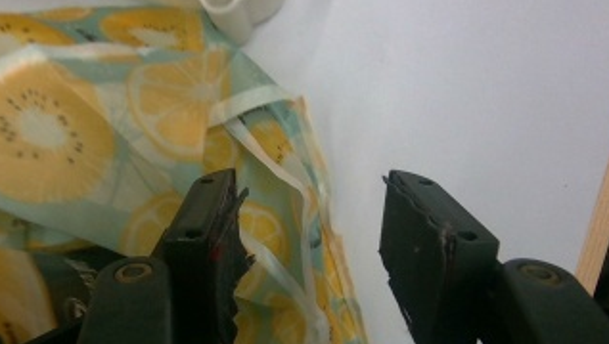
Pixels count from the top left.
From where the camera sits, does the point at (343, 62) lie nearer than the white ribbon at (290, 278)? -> No.
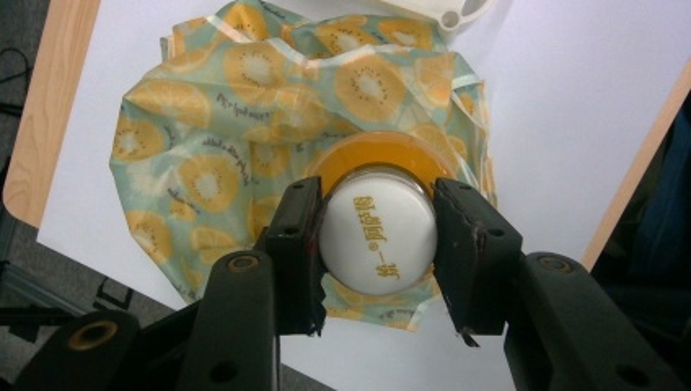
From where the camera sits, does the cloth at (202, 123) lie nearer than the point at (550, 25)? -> Yes.
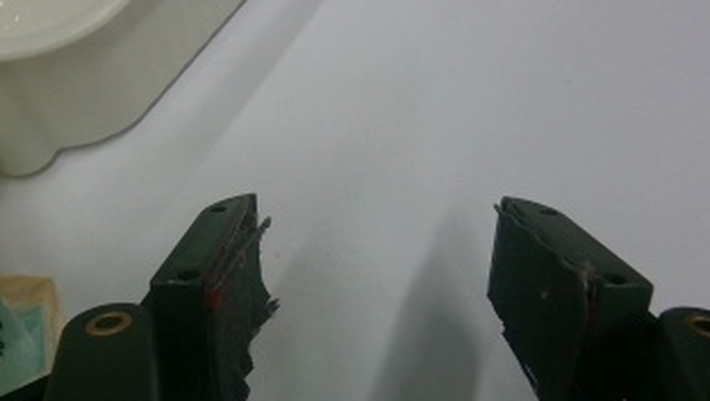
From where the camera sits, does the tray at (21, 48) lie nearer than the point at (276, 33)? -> Yes.
